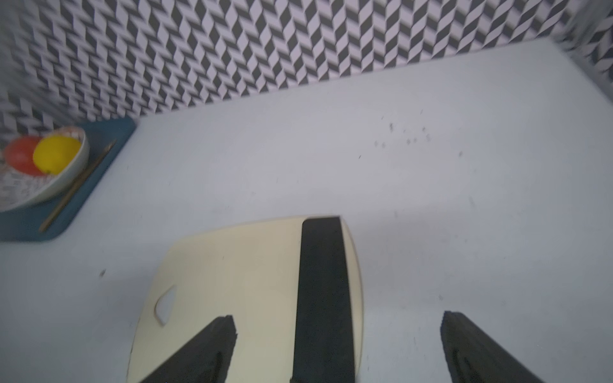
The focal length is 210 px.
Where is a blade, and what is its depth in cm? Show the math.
Pixel: (323, 281)
Edges: (297, 299), (350, 299)
Apparent span = 350 - 297 = 53 px
True span ≈ 6.1 cm
Depth = focal length × true span / apparent span = 210 × 6.1 / 53 = 24.2 cm
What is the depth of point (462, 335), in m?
0.073
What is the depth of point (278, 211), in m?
0.318
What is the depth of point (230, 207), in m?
0.339
